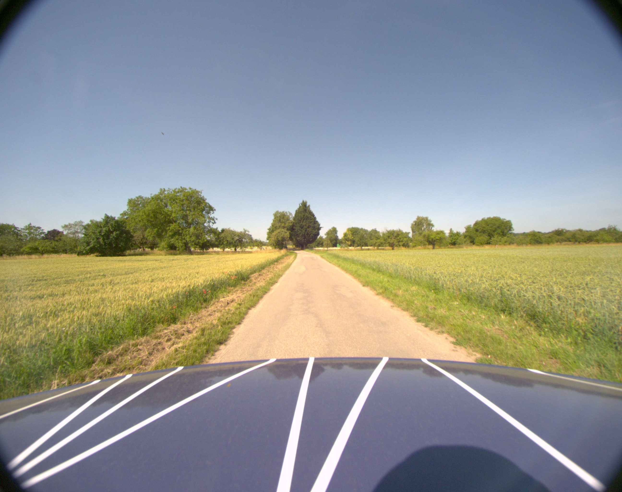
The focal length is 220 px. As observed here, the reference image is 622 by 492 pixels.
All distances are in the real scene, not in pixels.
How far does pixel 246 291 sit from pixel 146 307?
3576mm

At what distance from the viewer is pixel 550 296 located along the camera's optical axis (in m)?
4.72

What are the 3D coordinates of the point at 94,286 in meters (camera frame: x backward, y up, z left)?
(-8.93, -1.54, 8.91)

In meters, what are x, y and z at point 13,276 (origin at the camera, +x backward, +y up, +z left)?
(-13.48, -1.70, 18.46)

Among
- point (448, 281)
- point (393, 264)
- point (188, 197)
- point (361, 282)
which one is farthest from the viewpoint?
point (188, 197)

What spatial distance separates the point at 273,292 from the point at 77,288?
7.80 m

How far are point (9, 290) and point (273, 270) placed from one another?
38.4ft

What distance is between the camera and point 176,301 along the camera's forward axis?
552 cm

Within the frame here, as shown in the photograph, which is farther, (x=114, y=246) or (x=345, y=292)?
(x=114, y=246)

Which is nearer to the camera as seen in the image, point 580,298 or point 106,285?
point 580,298

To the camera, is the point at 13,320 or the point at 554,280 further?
the point at 554,280

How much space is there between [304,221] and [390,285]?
71692 mm

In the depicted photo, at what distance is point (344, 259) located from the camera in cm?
2230

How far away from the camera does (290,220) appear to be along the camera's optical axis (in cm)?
7720

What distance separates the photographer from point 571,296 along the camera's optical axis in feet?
15.4

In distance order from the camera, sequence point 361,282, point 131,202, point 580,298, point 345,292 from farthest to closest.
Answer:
point 131,202 → point 361,282 → point 345,292 → point 580,298

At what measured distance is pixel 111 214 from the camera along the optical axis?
3941 centimetres

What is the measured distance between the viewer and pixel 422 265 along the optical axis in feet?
40.3

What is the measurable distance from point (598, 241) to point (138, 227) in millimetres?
117791

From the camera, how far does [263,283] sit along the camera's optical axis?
998cm

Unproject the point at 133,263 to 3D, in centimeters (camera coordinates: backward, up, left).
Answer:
(-2276, -159, 1859)

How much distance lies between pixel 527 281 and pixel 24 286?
19.3 metres

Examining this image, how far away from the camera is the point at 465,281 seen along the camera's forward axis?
23.7 feet
